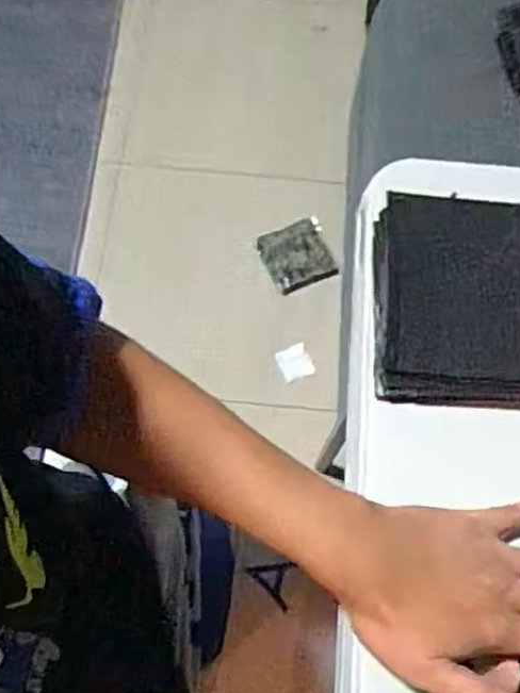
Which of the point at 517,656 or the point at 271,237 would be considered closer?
the point at 517,656

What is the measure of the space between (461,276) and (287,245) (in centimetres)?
88.9

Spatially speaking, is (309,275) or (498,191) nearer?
(498,191)

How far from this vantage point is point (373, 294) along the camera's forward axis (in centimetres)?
54.6

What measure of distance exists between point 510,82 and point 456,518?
2.634 ft

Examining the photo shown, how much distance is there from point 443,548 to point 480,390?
12.5 centimetres

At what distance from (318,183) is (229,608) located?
107.0 cm

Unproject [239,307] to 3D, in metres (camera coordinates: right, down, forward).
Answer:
(-0.040, -0.075, 1.347)

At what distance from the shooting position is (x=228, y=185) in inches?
59.42

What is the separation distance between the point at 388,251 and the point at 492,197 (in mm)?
89

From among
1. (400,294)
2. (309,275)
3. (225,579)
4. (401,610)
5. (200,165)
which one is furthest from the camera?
(200,165)

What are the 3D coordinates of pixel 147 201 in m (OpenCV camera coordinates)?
(-0.234, -0.301, 1.466)

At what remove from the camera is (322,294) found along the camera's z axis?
4.399ft

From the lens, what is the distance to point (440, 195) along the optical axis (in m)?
0.53

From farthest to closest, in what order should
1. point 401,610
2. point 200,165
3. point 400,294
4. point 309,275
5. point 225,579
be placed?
1. point 200,165
2. point 309,275
3. point 225,579
4. point 400,294
5. point 401,610

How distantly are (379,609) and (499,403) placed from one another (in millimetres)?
177

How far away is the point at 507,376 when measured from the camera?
0.49 meters

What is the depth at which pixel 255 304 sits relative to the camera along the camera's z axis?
134.7 centimetres

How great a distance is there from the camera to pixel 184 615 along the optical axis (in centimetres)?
55.1

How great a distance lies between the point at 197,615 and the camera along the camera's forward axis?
55.7 cm

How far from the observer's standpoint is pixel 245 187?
1.50m

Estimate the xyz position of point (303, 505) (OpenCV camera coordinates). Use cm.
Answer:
(2.6, 9.4, 41.0)

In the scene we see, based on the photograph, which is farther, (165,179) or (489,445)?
(165,179)
